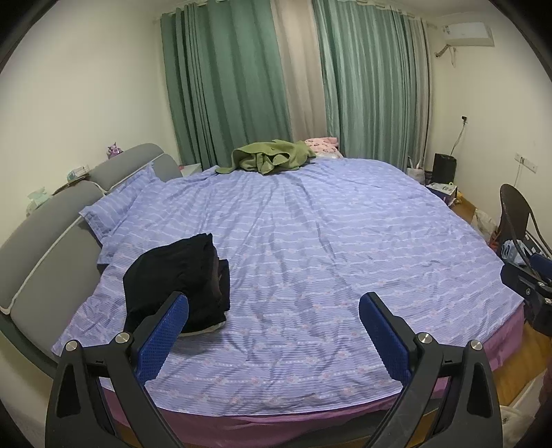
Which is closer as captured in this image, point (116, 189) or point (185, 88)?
point (116, 189)

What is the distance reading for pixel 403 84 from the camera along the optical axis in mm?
1771

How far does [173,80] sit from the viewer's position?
1.76 metres

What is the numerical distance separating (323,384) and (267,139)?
7.938ft

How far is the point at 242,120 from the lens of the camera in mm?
2179

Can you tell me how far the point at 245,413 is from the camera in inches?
13.59

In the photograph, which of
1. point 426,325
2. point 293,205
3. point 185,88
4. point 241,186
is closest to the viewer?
point 426,325

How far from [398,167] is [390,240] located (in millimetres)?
2266

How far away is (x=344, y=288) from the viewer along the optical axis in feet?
1.94

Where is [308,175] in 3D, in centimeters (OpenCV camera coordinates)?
(23.1, -39.6, 136.7)

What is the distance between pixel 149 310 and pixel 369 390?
1.808 feet

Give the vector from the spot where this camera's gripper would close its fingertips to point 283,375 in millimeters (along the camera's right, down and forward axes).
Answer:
(20, 289, 279)

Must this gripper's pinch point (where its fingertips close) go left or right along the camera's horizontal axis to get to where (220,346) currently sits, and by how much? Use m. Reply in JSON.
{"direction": "left", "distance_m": 0.139}

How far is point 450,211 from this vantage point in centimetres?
91.6

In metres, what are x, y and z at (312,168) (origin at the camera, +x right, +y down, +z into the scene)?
(0.276, -0.479, 1.475)

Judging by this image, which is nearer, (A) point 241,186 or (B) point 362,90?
(A) point 241,186

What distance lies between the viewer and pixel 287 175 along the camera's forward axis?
1.39 m

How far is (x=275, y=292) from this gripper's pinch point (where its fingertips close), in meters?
0.51

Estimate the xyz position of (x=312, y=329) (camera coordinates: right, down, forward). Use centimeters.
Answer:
(9.8, 24.6, 50.8)

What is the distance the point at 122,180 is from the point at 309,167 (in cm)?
129.9

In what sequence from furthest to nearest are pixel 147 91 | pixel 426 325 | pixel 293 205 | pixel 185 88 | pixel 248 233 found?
1. pixel 185 88
2. pixel 147 91
3. pixel 293 205
4. pixel 248 233
5. pixel 426 325

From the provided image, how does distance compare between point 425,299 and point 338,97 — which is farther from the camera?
point 338,97

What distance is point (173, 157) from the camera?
2314mm

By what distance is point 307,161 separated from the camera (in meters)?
1.60

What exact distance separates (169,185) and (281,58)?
1897 millimetres

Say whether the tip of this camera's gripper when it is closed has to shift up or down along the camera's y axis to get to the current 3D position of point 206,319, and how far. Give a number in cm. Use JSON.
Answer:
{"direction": "down", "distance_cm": 16.5}

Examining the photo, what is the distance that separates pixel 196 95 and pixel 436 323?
8.716 ft
